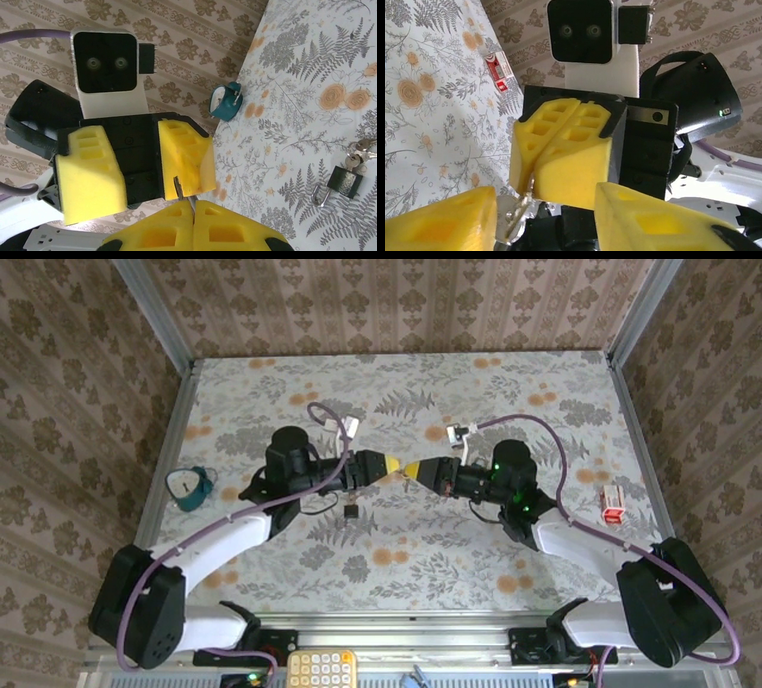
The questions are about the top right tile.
What's the offset between my fingertips and the key near column 517, row 214, per axis of my own frame? Answer in a sentence.

Travel 1.1 cm to the left, 1.6 cm down and 0.7 cm forward.

